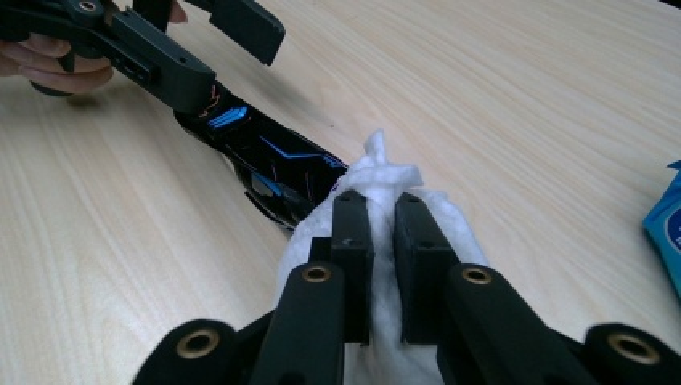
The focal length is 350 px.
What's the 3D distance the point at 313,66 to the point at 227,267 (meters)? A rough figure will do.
around 0.17 meters
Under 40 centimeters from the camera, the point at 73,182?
yes
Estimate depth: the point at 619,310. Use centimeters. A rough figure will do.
around 17 centimeters
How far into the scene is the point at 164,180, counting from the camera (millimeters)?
around 206 millimeters
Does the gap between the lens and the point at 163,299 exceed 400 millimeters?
no
